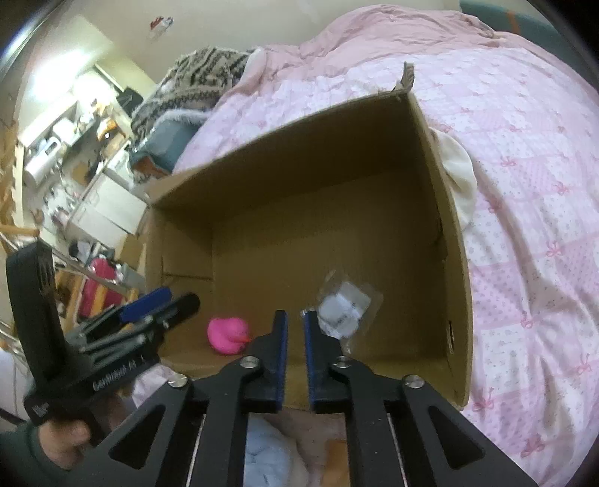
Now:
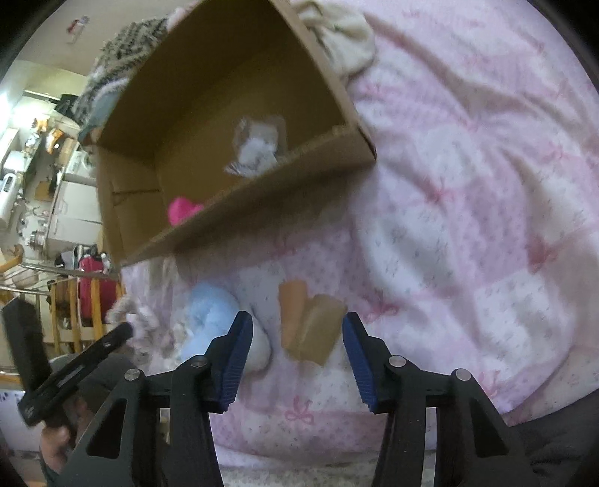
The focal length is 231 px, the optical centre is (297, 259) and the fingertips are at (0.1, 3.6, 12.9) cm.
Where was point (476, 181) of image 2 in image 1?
[514, 392]
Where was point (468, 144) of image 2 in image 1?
[521, 353]
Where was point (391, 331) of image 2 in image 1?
out of view
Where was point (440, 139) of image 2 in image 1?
[502, 344]
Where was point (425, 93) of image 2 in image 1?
[504, 281]
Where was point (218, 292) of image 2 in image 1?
[270, 430]
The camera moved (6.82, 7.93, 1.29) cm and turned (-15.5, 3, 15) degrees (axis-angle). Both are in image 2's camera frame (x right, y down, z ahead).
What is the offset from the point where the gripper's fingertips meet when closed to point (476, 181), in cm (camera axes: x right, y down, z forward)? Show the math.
Match in image 1: (514, 392)
Lens distortion: too large to triangulate
Depth by eye ≈ 11.2 cm
Right of the camera ≈ 11.8 cm
Down from the camera ≈ -5.2 cm
Offset = (right, down, depth) − fingertips = (11.8, -5.2, 11.2) − (0.1, 3.6, 12.9) = (11.7, -8.8, -1.7) cm
Would the fingertips close on that exact spot? no
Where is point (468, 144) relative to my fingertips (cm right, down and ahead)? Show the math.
Match in image 1: (521, 353)
Lens distortion: too large to triangulate
Depth by eye ≈ 11.8 cm
Right of the camera ≈ 12.5 cm
Down from the camera ≈ -8.4 cm
Offset = (right, down, depth) − fingertips = (12.5, -8.4, 11.8) − (0.1, 3.6, 12.9) = (12.4, -12.0, -1.1) cm
Would the fingertips close on that exact spot? no
